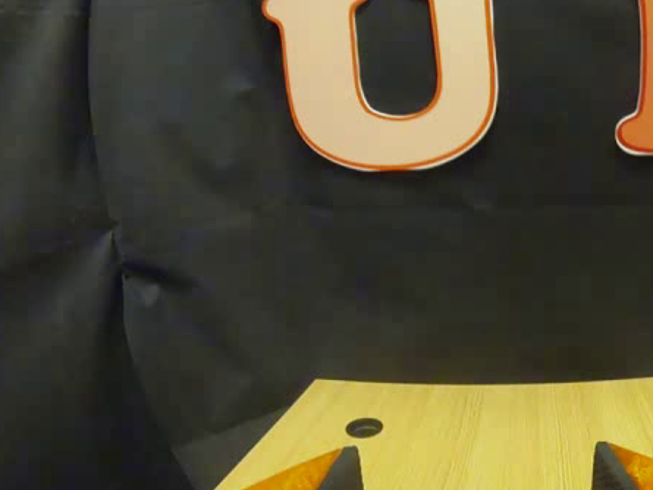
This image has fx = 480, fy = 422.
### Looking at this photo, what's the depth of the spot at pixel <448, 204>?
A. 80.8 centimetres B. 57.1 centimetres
B

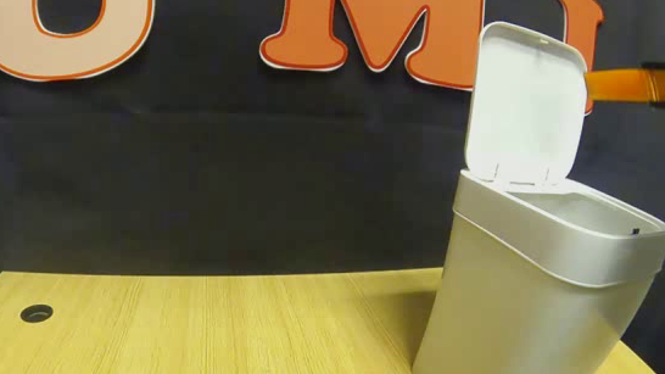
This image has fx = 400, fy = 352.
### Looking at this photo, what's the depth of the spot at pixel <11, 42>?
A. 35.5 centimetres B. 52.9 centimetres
A

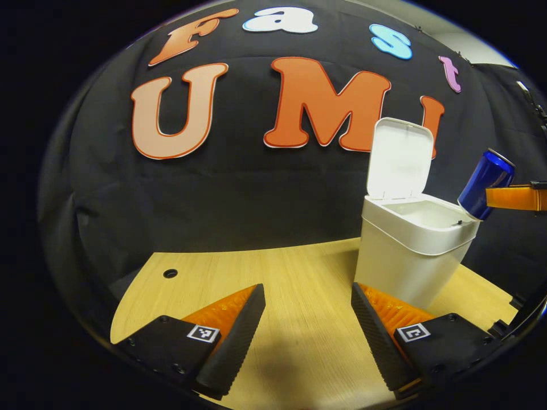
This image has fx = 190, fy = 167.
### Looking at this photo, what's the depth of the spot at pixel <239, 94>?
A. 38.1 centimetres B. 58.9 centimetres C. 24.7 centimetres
A

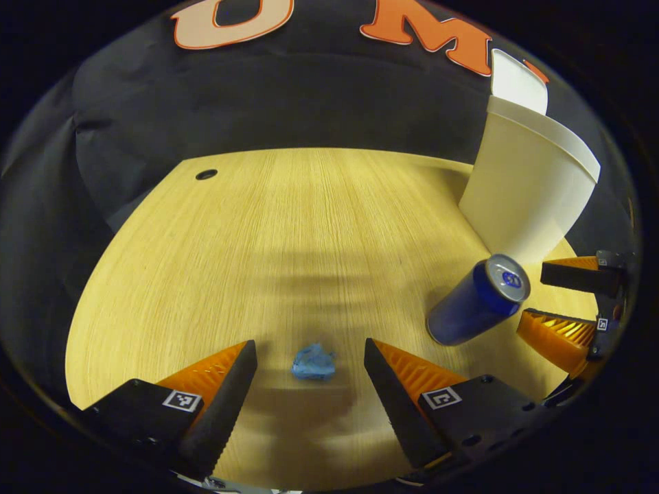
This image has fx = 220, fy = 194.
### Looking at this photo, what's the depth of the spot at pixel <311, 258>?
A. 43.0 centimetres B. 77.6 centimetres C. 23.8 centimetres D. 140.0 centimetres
C

